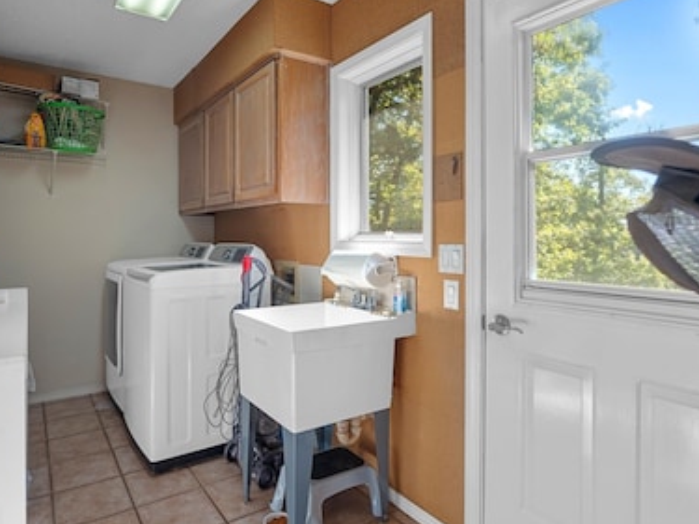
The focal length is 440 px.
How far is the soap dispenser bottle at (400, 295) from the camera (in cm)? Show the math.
Edge pixels: (399, 275), (398, 315)
True span ≈ 17.1 cm
Span in pixels = √((399 − 398)² + (315 − 275)²) = 40 px
Distance = focal length × true span / span in pixels = 440 × 17.1 / 40 = 188.1 cm
